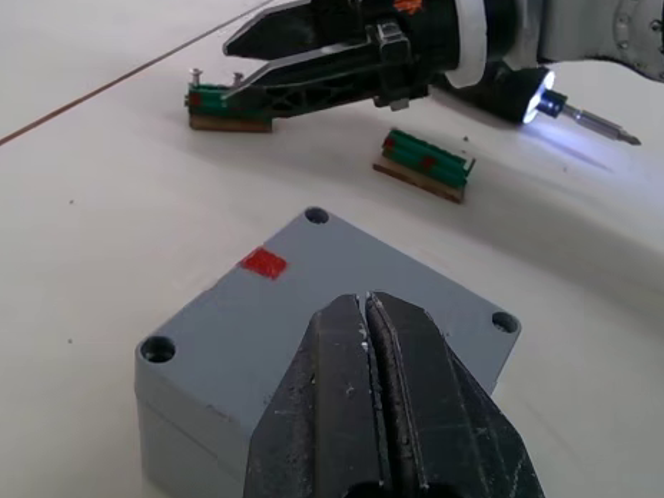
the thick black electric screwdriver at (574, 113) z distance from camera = 41 cm
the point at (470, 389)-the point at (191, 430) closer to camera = The point at (470, 389)
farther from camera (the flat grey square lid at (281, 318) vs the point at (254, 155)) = The point at (254, 155)
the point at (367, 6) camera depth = 26 cm
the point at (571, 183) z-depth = 34 cm
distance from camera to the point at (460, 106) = 39 cm
